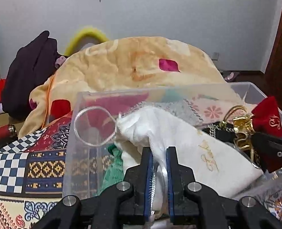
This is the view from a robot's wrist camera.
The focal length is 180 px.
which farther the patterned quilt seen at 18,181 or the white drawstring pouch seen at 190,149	the patterned quilt
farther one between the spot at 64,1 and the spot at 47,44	the spot at 64,1
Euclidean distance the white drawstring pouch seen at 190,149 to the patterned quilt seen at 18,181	22.4 centimetres
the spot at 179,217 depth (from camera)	6.3 centimetres
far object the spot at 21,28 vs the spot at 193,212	the spot at 21,28
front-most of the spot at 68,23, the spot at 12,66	the spot at 12,66
